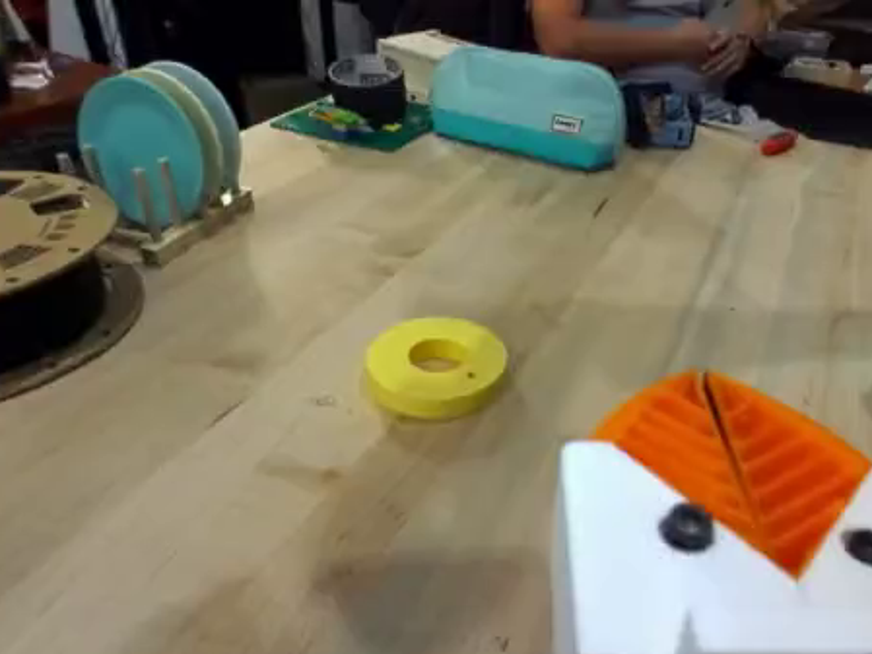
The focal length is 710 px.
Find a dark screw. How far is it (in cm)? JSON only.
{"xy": [696, 532], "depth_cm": 10.7}
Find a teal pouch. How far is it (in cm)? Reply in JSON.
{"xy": [531, 105], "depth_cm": 76.4}
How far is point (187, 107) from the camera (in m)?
0.546
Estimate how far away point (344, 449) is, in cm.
40.1
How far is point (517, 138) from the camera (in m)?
0.781
